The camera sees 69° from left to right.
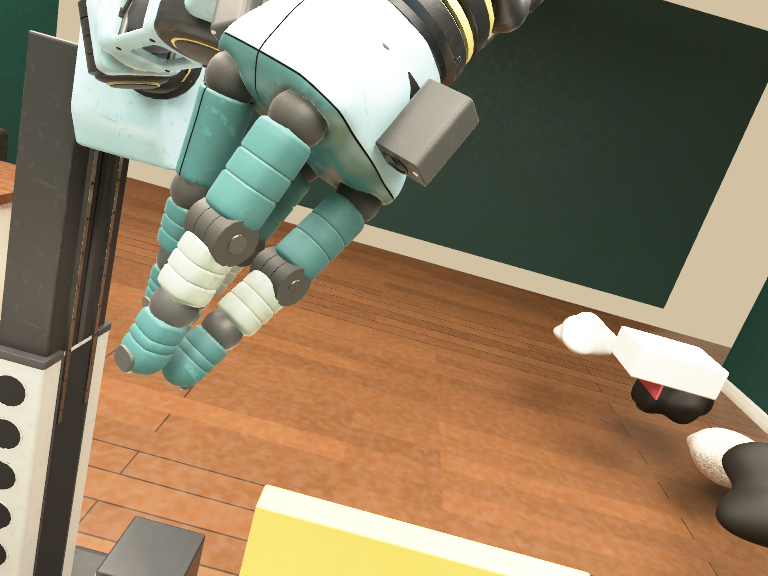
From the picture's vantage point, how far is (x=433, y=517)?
2226 millimetres

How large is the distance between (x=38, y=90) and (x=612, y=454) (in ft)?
10.260

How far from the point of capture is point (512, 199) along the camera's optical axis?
669.2 cm

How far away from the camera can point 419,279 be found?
5.290 metres

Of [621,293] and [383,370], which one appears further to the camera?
[621,293]

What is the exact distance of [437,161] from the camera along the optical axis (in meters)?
0.196

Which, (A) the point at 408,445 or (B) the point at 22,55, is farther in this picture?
(B) the point at 22,55

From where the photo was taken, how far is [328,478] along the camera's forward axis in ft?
7.464

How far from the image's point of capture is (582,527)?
7.949ft

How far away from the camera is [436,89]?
0.645ft

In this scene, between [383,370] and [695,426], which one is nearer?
[383,370]

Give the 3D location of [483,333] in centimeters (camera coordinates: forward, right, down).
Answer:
(437.4, 77.3, 35.3)

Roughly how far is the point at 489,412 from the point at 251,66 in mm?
3156

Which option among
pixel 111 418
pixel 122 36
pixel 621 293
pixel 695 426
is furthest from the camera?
pixel 621 293

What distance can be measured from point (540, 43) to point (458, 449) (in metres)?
5.059

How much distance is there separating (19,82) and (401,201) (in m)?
3.945

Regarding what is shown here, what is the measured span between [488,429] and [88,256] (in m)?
2.423

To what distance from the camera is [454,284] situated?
17.889 feet

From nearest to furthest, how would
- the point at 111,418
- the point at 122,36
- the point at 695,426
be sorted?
the point at 122,36
the point at 111,418
the point at 695,426

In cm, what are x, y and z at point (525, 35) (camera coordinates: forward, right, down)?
(615.4, 154.6, -275.9)

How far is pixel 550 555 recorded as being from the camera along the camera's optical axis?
220.2 cm

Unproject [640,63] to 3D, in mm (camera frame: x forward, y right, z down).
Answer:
(6160, 2805, -2455)

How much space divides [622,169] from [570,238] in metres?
0.966
